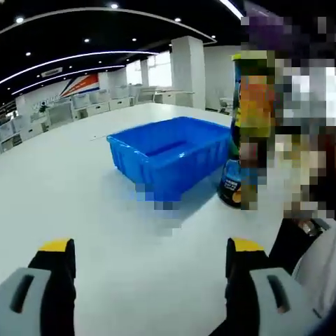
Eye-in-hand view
Which is nearest the camera out of the chip container at [251, 126] and point [118, 275]? -> Between the chip container at [251, 126] and point [118, 275], the lens is nearest to point [118, 275].
Compute the depth of the white table at [61, 182] in camera coordinates. -> The camera is separated from the white table at [61, 182] by 26.1 cm.
I'd like the distance from the camera to point [89, 134]. -> Point [89, 134] lies at roughly 54.9 cm from the camera.
Between point [213, 89] and point [97, 239], which is further from where the shot was taken? -> Comparing point [213, 89] and point [97, 239], the more distant object is point [213, 89].
Distance of point [99, 61] from the lens? -> The camera is separated from point [99, 61] by 444.0 cm.
